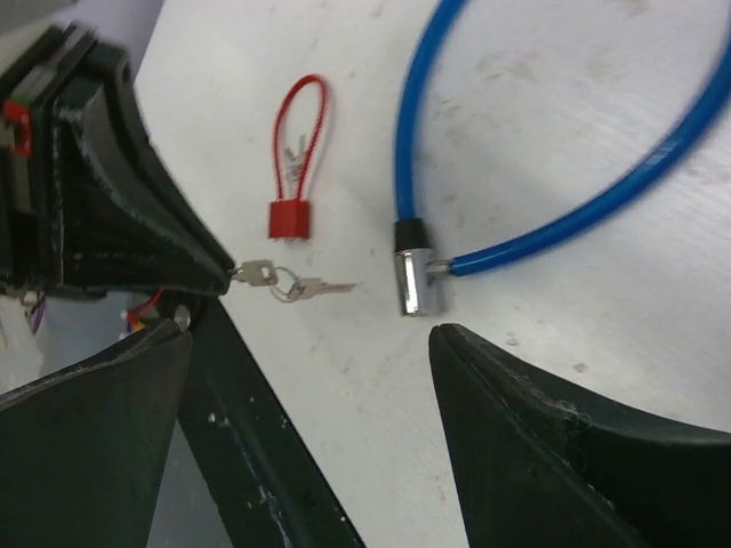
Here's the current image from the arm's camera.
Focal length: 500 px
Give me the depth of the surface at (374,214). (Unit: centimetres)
35.8 centimetres
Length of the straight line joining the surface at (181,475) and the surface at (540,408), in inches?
19.9 inches
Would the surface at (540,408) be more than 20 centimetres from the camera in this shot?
no
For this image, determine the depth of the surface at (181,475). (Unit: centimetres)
49.8 centimetres
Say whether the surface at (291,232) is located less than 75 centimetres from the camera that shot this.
yes
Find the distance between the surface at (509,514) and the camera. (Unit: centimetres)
9.7 centimetres
